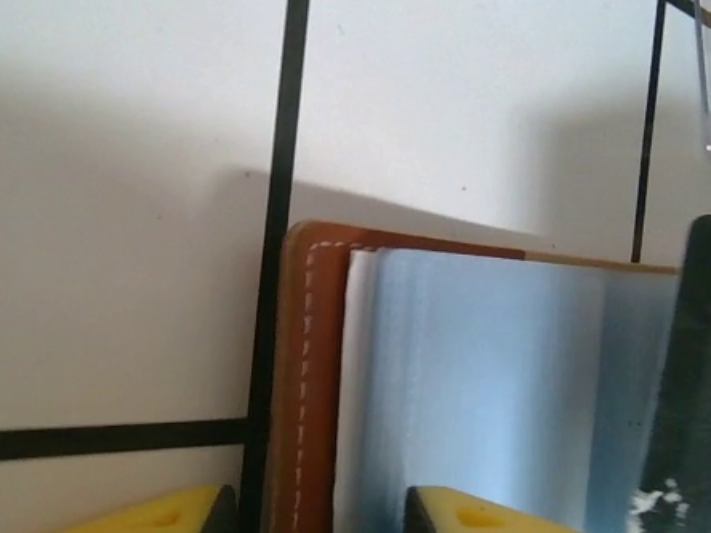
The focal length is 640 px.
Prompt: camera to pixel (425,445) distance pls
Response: 0.102 m

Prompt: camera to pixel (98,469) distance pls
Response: 0.081 m

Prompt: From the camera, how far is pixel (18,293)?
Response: 0.074 m

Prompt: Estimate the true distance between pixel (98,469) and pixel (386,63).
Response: 0.077 m

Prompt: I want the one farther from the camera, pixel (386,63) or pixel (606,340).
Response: pixel (606,340)

